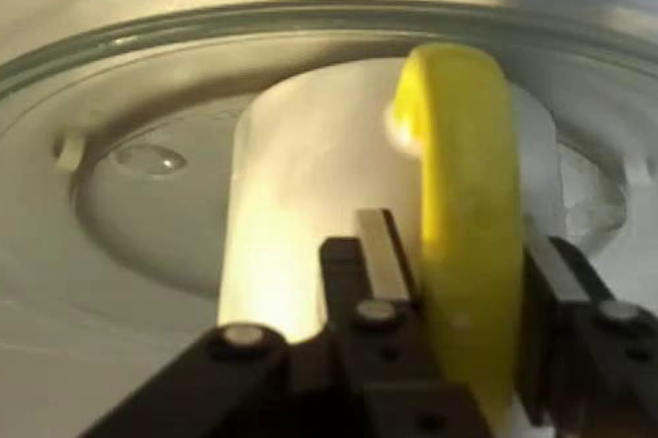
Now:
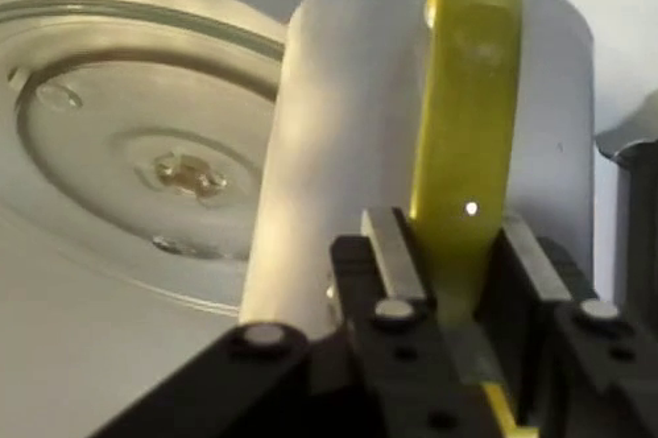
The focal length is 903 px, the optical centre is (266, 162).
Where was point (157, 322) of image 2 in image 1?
hidden
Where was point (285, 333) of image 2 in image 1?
on the gripper
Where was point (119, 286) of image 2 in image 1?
hidden
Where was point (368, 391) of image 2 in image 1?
on the gripper
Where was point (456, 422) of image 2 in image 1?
on the gripper
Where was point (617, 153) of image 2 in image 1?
out of view
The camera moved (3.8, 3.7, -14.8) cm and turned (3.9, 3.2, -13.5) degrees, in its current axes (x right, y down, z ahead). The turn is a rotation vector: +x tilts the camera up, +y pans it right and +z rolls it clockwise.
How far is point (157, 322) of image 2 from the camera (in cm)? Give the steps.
In image 1: hidden, so can't triangulate
Depth by eye ≈ 55.9 cm
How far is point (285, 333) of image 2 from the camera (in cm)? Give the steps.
In image 1: it moves with the camera, so can't triangulate
Depth by eye ≈ 12.3 cm
